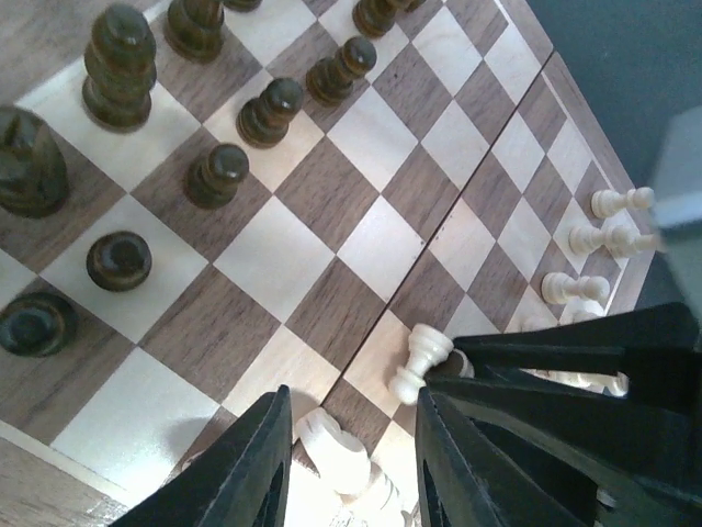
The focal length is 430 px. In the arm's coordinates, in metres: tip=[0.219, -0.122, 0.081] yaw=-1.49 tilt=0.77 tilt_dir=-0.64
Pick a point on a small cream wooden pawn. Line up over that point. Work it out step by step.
Small cream wooden pawn: at (559, 288)
Spot straight below the gripper: (273, 383)
Offset right in the image ≈ 0.138 m
Offset up in the image ≈ 0.035 m
Image right, in the arm's axes = (cos(yaw), sin(yaw)) = (cos(-1.49), sin(-1.49)) = (0.081, -0.997)
Image up, in the arm's axes = (-sin(yaw), cos(yaw)) = (0.997, 0.081)
Move = offset right × image right + offset up × image up = 0.138 × (0.081, -0.997) + 0.035 × (0.997, 0.081) = (0.046, -0.135) m
Goal = tip + move = (0.219, -0.122) + (0.046, -0.135) = (0.265, -0.257) m
Length of the move = √(0.046² + (-0.135)²) = 0.143 m
Lined up before the move (within 0.02 m)? 0.143 ≥ 0.02, so no
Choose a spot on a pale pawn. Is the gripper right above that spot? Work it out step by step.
Pale pawn: at (430, 346)
Spot straight below the gripper: (273, 383)
Offset right in the image ≈ 0.054 m
Offset up in the image ≈ 0.011 m
Image right, in the arm's axes = (cos(yaw), sin(yaw)) = (cos(-1.49), sin(-1.49)) = (0.081, -0.997)
Image up, in the arm's axes = (-sin(yaw), cos(yaw)) = (0.997, 0.081)
Move = offset right × image right + offset up × image up = 0.054 × (0.081, -0.997) + 0.011 × (0.997, 0.081) = (0.015, -0.053) m
Goal = tip + move = (0.219, -0.122) + (0.015, -0.053) = (0.234, -0.175) m
Length of the move = √(0.015² + (-0.053)²) = 0.055 m
Lined up (within 0.02 m)? 0.055 ≥ 0.02, so no
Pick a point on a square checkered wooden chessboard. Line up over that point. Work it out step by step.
Square checkered wooden chessboard: at (425, 200)
Spot straight below the gripper: (273, 383)
Offset right in the image ≈ 0.062 m
Offset up in the image ≈ 0.068 m
Image right, in the arm's axes = (cos(yaw), sin(yaw)) = (cos(-1.49), sin(-1.49)) = (0.081, -0.997)
Image up, in the arm's axes = (-sin(yaw), cos(yaw)) = (0.997, 0.081)
Move = offset right × image right + offset up × image up = 0.062 × (0.081, -0.997) + 0.068 × (0.997, 0.081) = (0.073, -0.056) m
Goal = tip + move = (0.219, -0.122) + (0.073, -0.056) = (0.292, -0.178) m
Length of the move = √(0.073² + (-0.056)²) = 0.092 m
Lined up before the move (within 0.02 m)? 0.092 ≥ 0.02, so no
